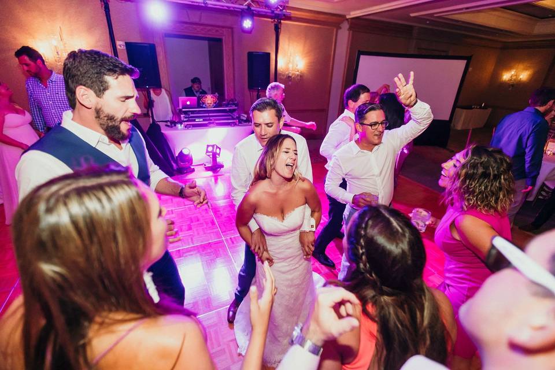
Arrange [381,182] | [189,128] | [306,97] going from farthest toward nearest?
[306,97]
[189,128]
[381,182]

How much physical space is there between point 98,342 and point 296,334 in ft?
1.94

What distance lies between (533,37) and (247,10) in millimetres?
11546

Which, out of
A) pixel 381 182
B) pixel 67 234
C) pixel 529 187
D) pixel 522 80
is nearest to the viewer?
pixel 67 234

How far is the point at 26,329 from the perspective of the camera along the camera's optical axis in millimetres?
676

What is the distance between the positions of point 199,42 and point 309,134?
5.80 m

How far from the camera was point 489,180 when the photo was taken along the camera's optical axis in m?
1.52

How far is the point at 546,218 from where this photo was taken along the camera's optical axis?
3.80m

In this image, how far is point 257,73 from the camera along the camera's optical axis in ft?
20.0

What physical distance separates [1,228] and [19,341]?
4.24 metres

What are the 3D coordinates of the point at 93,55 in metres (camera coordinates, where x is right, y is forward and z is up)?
(-1.08, 1.48, 0.76)

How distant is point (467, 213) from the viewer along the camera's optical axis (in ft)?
4.90

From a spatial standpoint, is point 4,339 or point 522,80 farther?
point 522,80

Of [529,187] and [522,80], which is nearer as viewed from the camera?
[529,187]

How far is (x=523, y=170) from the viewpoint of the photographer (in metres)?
3.23

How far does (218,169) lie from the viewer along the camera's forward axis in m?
5.79

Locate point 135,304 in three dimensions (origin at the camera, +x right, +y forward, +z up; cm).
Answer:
(-42, 75, -36)

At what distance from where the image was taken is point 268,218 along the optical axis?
1.87 m

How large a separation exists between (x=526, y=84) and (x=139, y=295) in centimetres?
1605

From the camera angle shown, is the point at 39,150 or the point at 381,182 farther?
the point at 381,182

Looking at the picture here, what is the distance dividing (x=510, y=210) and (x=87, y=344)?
14.8ft

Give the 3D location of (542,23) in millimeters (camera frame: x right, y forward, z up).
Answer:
(9310, 8812, 5676)

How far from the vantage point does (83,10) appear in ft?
16.4
